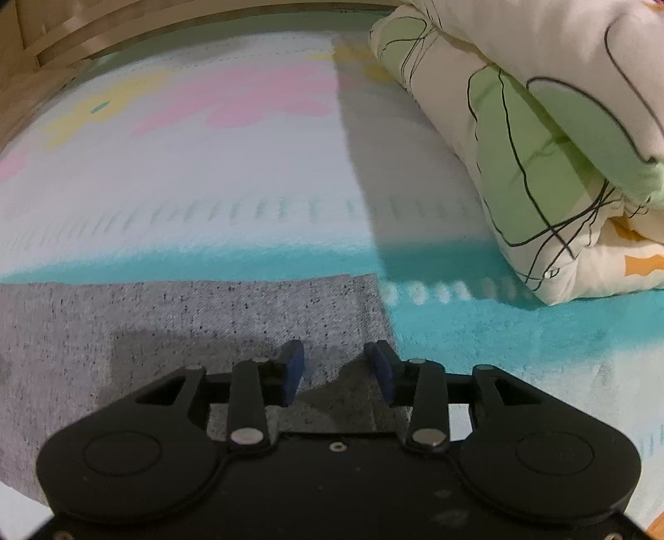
In camera coordinates, point (452,473) has a depth of 4.6 centimetres.
The z-distance from the camera to point (184,214) is 25.6 centimetres.
The camera sees point (353,141) at a depth of 30.4 centimetres.
The distance between the lens and point (518,312) is 18.4 centimetres.
The estimated depth of point (555,156) from the camera is 13.2 centimetres.
From where the picture was taken, point (560,153) is about 13.1 centimetres away.
